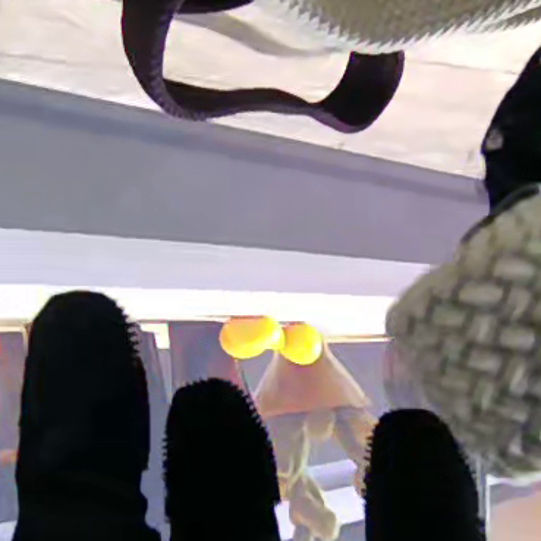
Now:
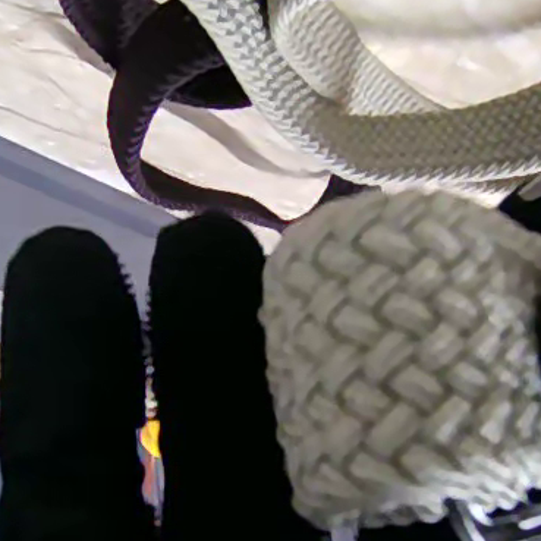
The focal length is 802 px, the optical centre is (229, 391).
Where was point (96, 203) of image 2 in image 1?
[128, 125]
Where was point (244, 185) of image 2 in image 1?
[266, 76]
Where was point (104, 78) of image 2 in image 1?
[112, 5]
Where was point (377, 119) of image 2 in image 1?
out of view
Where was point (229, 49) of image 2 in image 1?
out of view
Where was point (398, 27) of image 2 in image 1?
out of view
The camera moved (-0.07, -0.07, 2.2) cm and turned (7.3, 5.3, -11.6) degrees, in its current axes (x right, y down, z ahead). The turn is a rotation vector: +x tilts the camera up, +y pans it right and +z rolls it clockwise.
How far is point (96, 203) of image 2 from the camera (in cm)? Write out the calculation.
Match in image 1: (128, 125)
Lens distortion: small
With the camera's turn undone = (128, 125) rotated by (-7.3, -5.3, 11.6) degrees = (101, 209)
Shift in y = 209 - 203 = 6 px, too small to triangulate
Depth ≈ 47.9 cm
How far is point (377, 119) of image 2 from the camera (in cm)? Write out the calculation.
Match in image 1: out of view, so can't triangulate
Depth ≈ 28.2 cm
